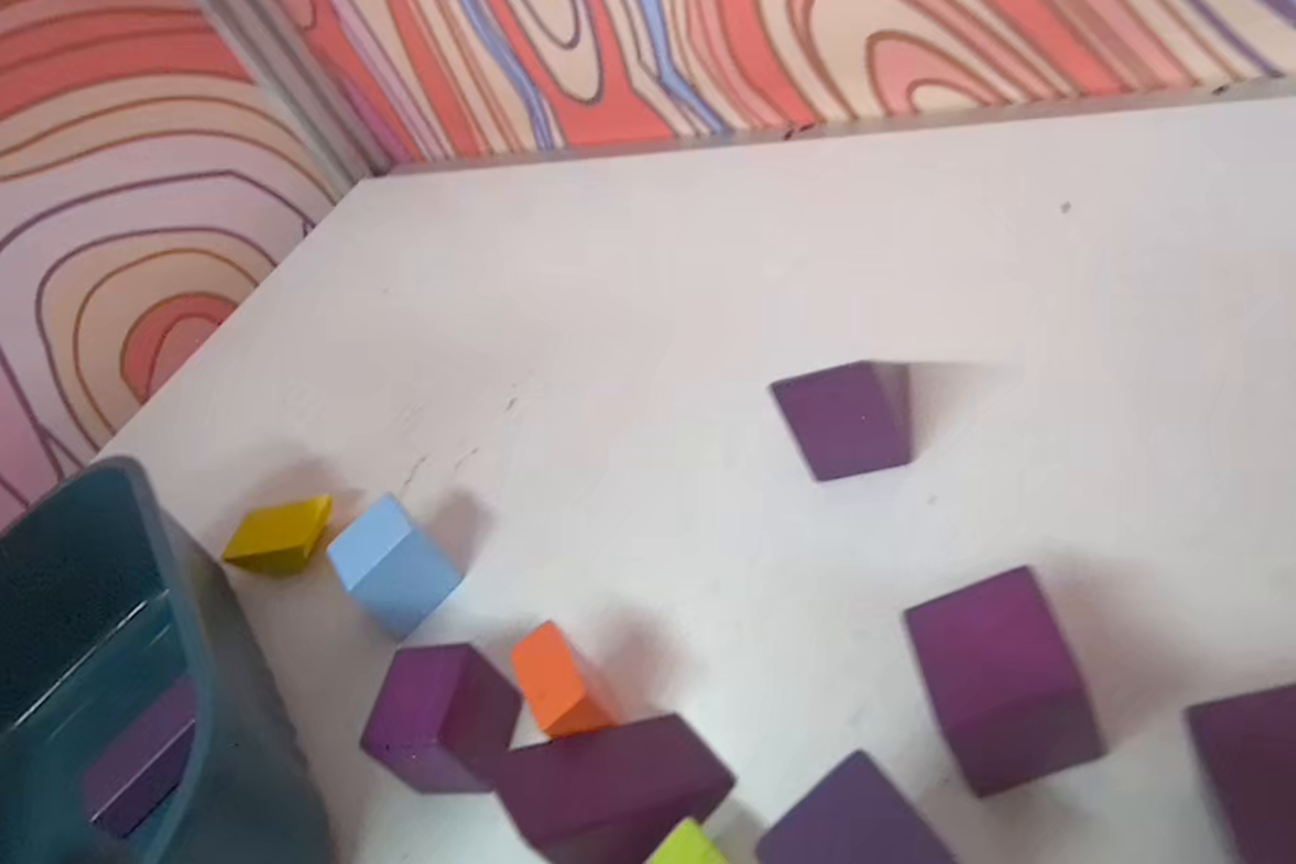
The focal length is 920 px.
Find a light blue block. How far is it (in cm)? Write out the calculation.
Location: (395, 570)
Edge pixels: (351, 524), (432, 611)
Apparent span = √((432 - 351)² + (611 - 524)²) = 119 px
True span ≈ 4.1 cm
Depth = focal length · true span / apparent span = 920 · 4.1 / 119 = 31.7 cm
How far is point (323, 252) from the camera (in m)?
0.64
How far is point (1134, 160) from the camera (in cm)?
31.7
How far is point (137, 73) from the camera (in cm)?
62.8
